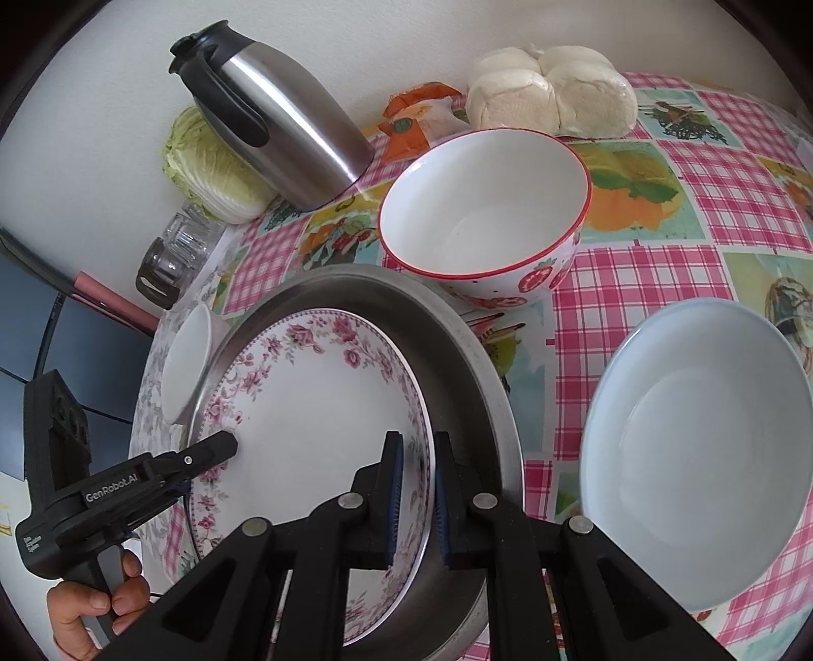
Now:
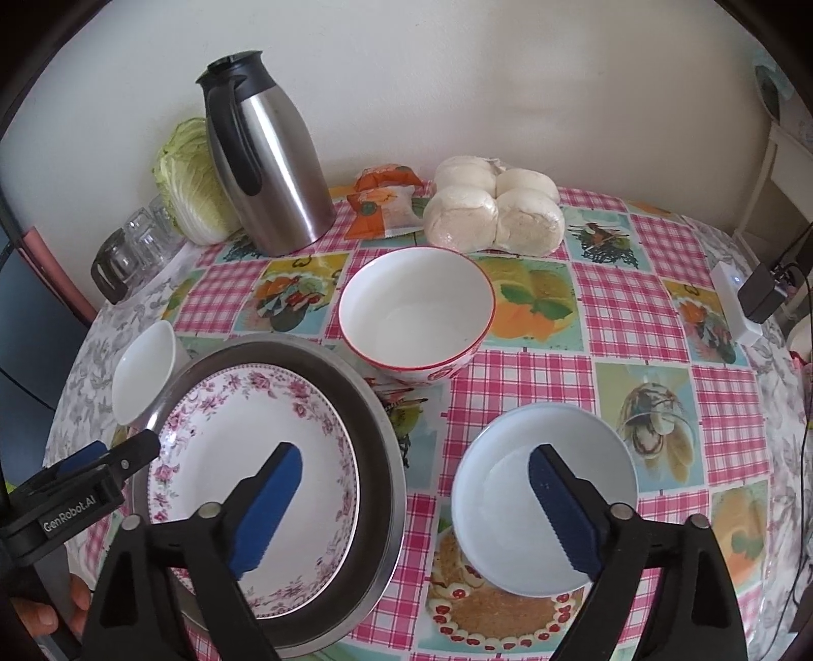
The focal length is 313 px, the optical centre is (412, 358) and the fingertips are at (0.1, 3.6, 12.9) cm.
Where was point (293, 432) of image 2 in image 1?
[352, 391]
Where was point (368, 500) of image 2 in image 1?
[460, 469]
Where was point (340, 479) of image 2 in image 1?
[411, 442]
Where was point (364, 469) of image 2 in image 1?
[449, 422]
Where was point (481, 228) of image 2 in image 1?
[539, 110]
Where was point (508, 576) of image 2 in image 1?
[671, 580]
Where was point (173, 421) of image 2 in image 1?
[214, 410]
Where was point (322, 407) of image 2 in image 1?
[374, 341]
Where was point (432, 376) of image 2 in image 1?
[524, 282]
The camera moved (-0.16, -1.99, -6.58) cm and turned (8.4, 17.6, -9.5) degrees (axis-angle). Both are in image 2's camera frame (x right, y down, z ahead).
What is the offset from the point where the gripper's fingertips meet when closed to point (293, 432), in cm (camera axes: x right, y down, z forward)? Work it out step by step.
Same point in image 1: (352, 391)
Lens distortion: too large to triangulate
Depth by eye ≈ 21.3 cm
Right of the camera ≈ -8.7 cm
Down from the camera ≈ 5.5 cm
From the fingertips = (right, down, depth) - fingertips = (-8.7, 5.5, 21.3) - (0.1, 3.6, 12.9) = (-8.8, 1.9, 8.4) cm
Would the fingertips close on that exact spot? no
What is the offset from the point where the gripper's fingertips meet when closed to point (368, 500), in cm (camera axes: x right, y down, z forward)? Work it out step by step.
Same point in image 1: (460, 469)
Lens distortion: too large to triangulate
Depth by eye ≈ 16.2 cm
Right of the camera ≈ -2.5 cm
Down from the camera ≈ 8.0 cm
From the fingertips = (right, down, depth) - fingertips = (-2.5, 8.0, 16.2) - (0.1, 3.6, 12.9) = (-2.6, 4.4, 3.3) cm
Would the fingertips close on that exact spot? no
